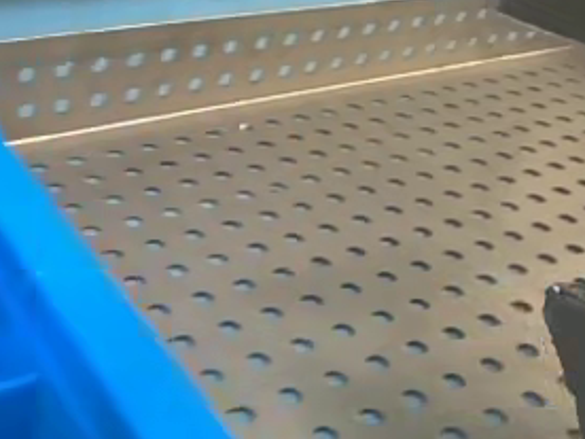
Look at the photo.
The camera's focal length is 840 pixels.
### Roughly how far is point 249,384 from point 259,329 in the actual scene, in centimetres?
Around 2.4 centimeters.

### At what distance from the camera does point 1,71 appear, in centimetres?
Around 29.1 centimeters.

### Camera distance of point 259,329, in centimetres?
Around 24.1 centimeters.

